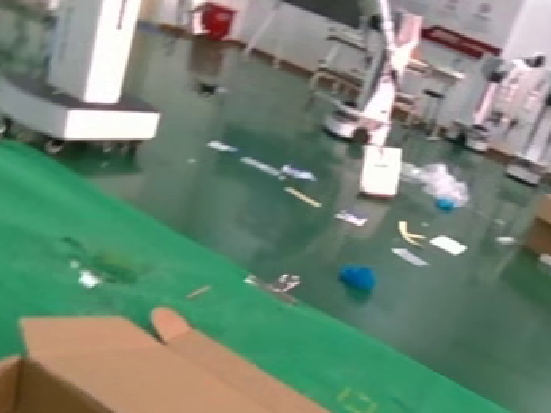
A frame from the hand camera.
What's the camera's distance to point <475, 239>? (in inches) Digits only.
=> 168.8
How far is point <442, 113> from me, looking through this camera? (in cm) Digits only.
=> 657.7
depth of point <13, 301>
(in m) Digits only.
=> 0.632
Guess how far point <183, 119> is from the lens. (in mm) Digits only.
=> 4615
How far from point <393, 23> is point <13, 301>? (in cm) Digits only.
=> 504.2
